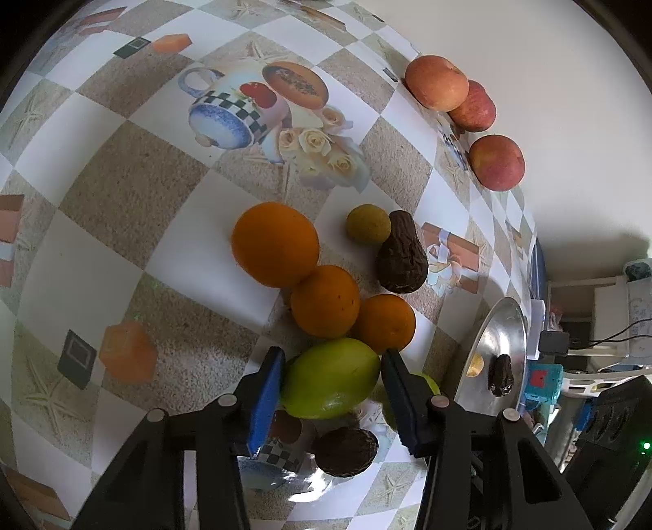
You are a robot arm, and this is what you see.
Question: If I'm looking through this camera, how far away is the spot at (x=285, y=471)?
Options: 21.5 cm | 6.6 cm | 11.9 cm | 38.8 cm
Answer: 11.9 cm

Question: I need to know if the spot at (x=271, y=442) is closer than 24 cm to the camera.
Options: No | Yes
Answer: Yes

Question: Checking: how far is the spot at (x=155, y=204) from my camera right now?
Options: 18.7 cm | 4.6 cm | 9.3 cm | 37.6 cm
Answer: 9.3 cm

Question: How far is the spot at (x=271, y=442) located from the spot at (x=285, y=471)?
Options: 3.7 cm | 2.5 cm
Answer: 2.5 cm

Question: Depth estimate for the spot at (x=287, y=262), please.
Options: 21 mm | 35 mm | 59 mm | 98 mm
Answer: 98 mm

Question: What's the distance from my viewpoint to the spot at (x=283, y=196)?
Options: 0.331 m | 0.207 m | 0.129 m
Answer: 0.129 m

